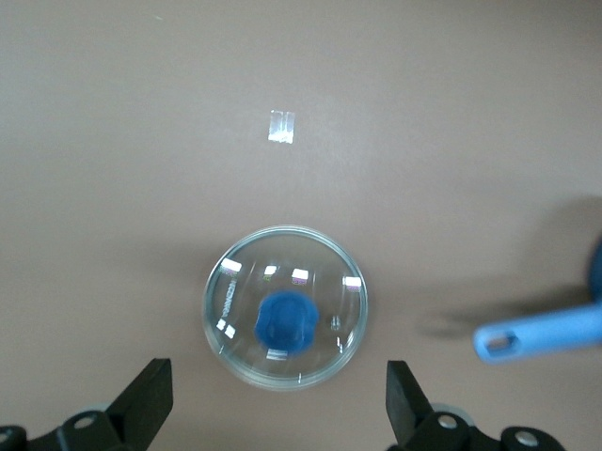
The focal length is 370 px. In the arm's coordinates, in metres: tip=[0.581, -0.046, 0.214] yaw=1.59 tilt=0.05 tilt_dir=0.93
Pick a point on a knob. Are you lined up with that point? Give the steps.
Knob: pixel (289, 323)
Where the gripper would land: (286, 265)
Error right in the image: about 0.002 m
Error up in the image: about -0.042 m
Image right, in the arm's axes = (cos(yaw), sin(yaw)) = (cos(1.59), sin(1.59)) = (-0.019, 1.000)
Image up, in the arm's axes = (-sin(yaw), cos(yaw)) = (-1.000, -0.019)
Move = error right * image right + error up * image up = 0.002 * (-0.019, 1.000) + (-0.042) * (-1.000, -0.019) = (0.042, 0.003) m
New position = tip + move = (0.581, -0.046) + (0.042, 0.003) = (0.623, -0.043) m
Distance to move = sqrt(0.042^2 + 0.003^2) = 0.042 m
Lined up (within 0.02 m)? 0.042 >= 0.02, so no
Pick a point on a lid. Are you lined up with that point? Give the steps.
Lid: pixel (235, 319)
Where the gripper would land: (286, 265)
Error right in the image: about -0.055 m
Error up in the image: about -0.056 m
Image right, in the arm's axes = (cos(yaw), sin(yaw)) = (cos(1.59), sin(1.59)) = (-0.019, 1.000)
Image up, in the arm's axes = (-sin(yaw), cos(yaw)) = (-1.000, -0.019)
Move = error right * image right + error up * image up = -0.055 * (-0.019, 1.000) + (-0.056) * (-1.000, -0.019) = (0.057, -0.054) m
New position = tip + move = (0.581, -0.046) + (0.057, -0.054) = (0.638, -0.100) m
Distance to move = sqrt(0.057^2 + (-0.054)^2) = 0.079 m
Lined up (within 0.02 m)? 0.079 >= 0.02, so no
